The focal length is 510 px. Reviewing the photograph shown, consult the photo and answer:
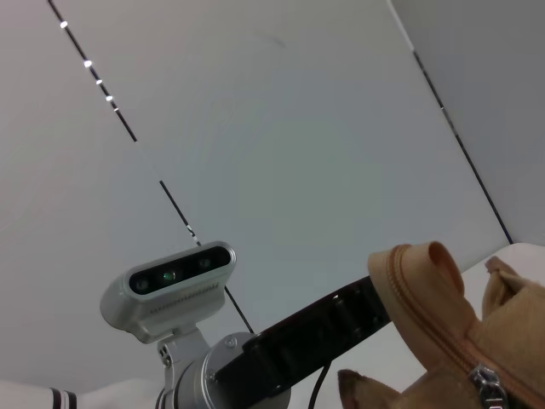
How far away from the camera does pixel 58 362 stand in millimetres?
692

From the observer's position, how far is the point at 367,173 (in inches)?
30.71

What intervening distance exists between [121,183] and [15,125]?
0.15 m

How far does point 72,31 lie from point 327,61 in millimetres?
352

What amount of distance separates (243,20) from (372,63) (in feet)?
0.67

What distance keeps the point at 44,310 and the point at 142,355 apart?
0.14m

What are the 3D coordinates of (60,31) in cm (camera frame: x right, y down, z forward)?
(-28.6, -23.0, 68.5)

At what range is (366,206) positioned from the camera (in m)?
0.78

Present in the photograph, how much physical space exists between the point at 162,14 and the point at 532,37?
18.34 inches

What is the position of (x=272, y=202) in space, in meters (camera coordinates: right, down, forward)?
(-0.008, -0.005, 0.750)

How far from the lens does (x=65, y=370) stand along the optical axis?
2.285ft

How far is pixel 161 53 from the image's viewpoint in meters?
0.71

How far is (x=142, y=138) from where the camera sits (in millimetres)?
709

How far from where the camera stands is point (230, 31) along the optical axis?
0.73m

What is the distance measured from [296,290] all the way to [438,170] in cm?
29.0

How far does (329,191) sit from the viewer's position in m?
0.77

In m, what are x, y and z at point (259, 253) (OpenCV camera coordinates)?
(-0.028, 0.069, 0.748)

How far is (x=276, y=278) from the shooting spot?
2.474 ft
